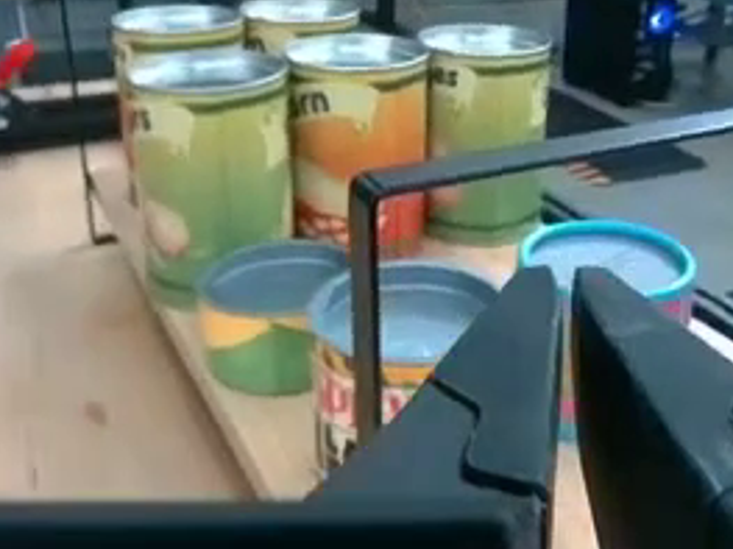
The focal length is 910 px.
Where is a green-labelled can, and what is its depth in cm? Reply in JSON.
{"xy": [294, 15], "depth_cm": 49.6}
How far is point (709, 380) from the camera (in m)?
0.076
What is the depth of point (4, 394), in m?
0.399
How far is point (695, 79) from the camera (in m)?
4.198
